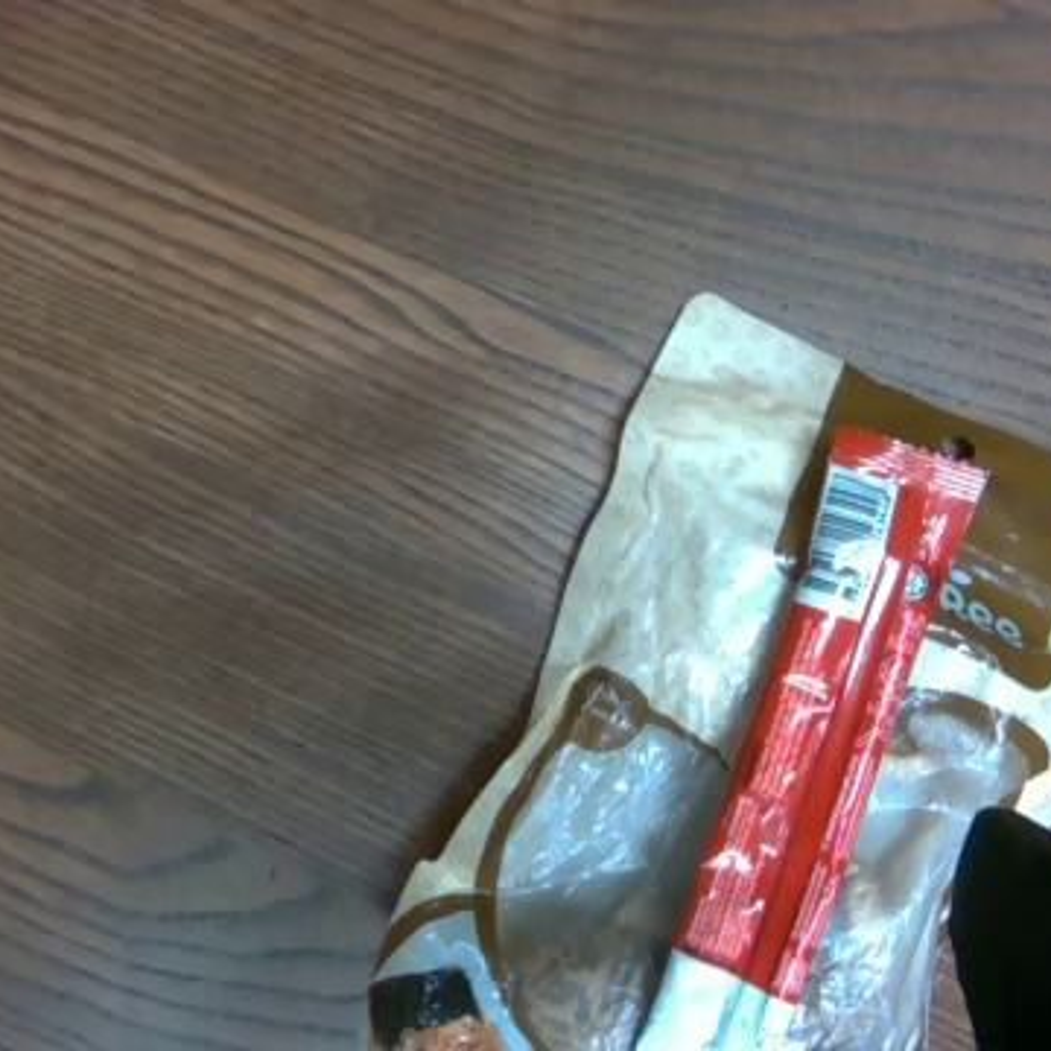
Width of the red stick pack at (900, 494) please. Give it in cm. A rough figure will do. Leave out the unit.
3

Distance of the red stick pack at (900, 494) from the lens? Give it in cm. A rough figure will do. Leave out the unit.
21

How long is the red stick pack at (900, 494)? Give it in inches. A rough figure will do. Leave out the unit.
5

